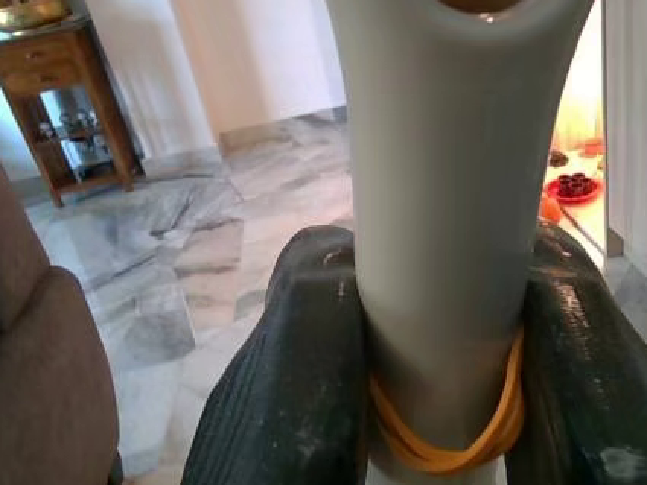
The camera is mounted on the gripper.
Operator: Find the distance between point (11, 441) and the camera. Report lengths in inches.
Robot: 32.2 inches.
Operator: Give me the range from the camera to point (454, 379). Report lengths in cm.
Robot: 7.0 centimeters.
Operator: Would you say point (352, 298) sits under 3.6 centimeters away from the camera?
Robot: No.
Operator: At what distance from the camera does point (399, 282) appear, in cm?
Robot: 6.6 centimeters.
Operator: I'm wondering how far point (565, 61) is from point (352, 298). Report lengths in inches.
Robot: 1.3 inches.
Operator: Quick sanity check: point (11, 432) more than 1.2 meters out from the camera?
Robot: No.
